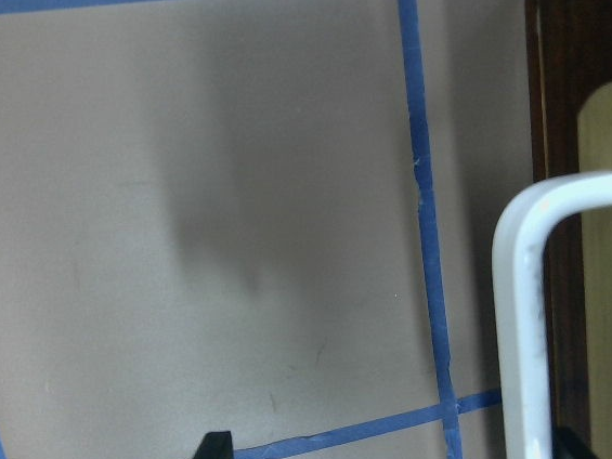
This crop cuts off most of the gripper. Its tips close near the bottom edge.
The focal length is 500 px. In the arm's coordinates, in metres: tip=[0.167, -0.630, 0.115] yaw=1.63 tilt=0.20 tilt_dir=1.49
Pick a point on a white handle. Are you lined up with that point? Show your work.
White handle: pixel (547, 202)
Spot straight below the gripper: (325, 335)
Error right in the image: about 0.050 m
Error up in the image: about 0.074 m
Image right, in the arm's axes = (cos(yaw), sin(yaw)) = (cos(1.63), sin(1.63)) = (-0.059, 0.998)
Image up, in the arm's axes = (-sin(yaw), cos(yaw)) = (-0.998, -0.059)
Move = error right * image right + error up * image up = 0.050 * (-0.059, 0.998) + 0.074 * (-0.998, -0.059) = (-0.077, 0.046) m
Target = tip + move = (0.167, -0.630) + (-0.077, 0.046) = (0.090, -0.584) m
Length of the move = sqrt((-0.077)^2 + 0.046^2) = 0.090 m
Lined up (within 0.02 m)? 0.090 >= 0.02, so no
